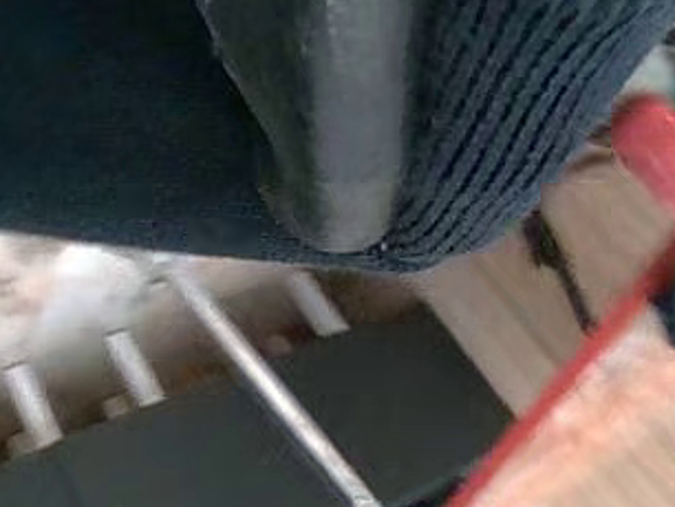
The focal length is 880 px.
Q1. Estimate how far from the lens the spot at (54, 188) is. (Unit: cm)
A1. Around 10.0 cm.

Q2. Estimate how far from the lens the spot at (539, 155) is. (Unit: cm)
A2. Around 7.4 cm.

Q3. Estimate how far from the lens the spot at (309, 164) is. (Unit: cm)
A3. Around 7.6 cm.

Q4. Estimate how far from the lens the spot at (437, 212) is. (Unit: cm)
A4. Around 8.2 cm.

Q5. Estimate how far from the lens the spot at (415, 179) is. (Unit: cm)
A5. Around 7.9 cm.

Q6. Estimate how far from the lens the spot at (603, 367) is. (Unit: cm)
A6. Around 80.0 cm.

